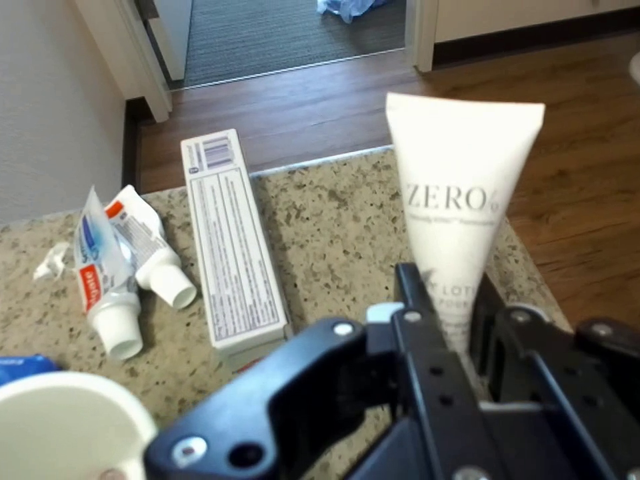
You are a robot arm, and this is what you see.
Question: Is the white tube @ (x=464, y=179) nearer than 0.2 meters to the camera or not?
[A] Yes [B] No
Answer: A

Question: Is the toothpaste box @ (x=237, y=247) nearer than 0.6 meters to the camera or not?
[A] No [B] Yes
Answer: B

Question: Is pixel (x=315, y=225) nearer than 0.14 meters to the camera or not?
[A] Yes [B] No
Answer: B

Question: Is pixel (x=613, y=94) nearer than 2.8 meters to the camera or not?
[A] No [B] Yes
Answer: B

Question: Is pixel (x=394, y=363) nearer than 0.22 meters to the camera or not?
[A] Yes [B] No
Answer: A

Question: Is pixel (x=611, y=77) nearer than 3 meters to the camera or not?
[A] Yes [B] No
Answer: A

